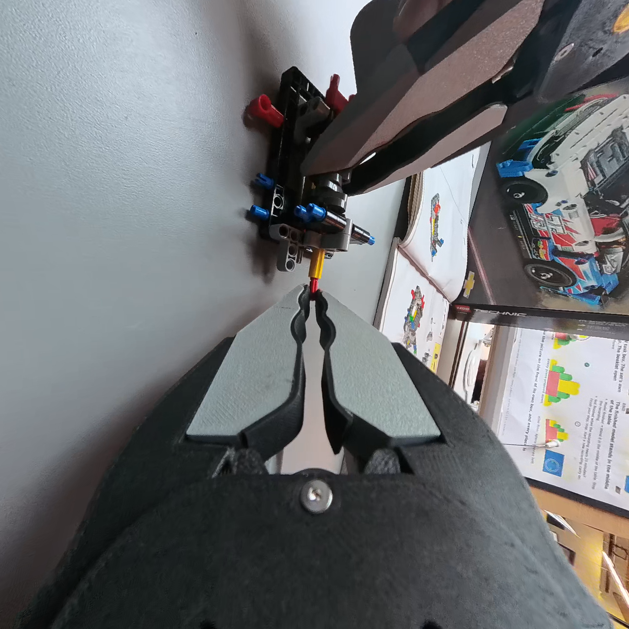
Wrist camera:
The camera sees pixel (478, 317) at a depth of 39.7 cm.
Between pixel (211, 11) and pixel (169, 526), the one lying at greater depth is pixel (211, 11).
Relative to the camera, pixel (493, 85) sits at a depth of 12.6 cm.
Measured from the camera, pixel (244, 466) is 5.8 cm away.
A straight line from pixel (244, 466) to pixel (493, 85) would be 18.7 cm long.
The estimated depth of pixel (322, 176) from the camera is 13.9 cm.
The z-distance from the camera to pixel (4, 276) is 8.0 cm.
